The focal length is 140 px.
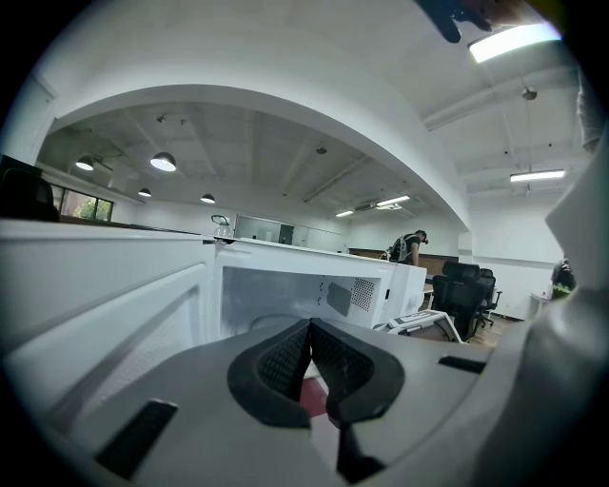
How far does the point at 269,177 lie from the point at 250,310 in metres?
5.077

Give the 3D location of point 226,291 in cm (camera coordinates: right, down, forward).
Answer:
(-21.7, 12.6, 35.4)

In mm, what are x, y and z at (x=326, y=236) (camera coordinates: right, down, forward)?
(835, -375, 5803)

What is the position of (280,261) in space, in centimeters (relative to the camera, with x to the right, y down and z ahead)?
(-3.4, 2.0, 18.2)

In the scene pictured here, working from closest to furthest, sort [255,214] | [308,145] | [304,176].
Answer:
[308,145] < [304,176] < [255,214]

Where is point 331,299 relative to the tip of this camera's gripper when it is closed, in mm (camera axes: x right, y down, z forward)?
(67, 106, 299)

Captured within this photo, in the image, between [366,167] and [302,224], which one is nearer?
[366,167]

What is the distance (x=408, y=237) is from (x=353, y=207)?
3.306 meters

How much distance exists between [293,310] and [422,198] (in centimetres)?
486.8

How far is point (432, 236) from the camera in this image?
351.7 centimetres

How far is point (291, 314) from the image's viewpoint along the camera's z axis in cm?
44.3

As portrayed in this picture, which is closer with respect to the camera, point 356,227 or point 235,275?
point 235,275

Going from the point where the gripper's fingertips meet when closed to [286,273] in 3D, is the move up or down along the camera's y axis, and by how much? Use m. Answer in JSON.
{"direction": "down", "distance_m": 0.037}

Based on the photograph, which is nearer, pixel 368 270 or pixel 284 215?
pixel 368 270

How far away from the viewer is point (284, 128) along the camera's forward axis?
257.6 cm

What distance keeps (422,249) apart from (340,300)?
190.47 inches

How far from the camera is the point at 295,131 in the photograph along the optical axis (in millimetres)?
2629

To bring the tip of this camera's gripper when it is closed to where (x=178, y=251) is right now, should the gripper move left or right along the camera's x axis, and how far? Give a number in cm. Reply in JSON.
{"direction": "left", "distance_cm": 8.8}

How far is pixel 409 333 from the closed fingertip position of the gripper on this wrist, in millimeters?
120

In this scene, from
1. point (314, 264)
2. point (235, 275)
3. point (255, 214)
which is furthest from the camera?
point (255, 214)

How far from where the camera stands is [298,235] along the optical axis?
18.298 feet

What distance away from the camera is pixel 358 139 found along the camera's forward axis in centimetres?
116.7

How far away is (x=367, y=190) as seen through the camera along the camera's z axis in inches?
166.78

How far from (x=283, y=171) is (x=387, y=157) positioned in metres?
3.641

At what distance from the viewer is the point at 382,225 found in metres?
4.918

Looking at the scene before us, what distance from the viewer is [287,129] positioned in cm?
259.4

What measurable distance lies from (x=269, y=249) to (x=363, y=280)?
0.766 ft
